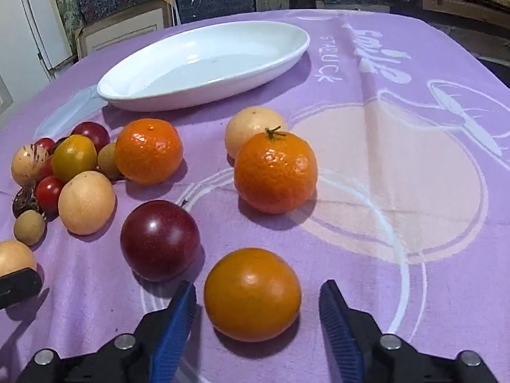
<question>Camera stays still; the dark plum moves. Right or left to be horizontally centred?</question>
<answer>right</answer>
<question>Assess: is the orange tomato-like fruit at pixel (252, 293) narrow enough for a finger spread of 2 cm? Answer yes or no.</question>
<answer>No</answer>
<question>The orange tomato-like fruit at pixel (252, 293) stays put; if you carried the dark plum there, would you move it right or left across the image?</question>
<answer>right</answer>
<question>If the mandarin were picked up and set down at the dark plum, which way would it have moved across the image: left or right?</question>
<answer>left</answer>
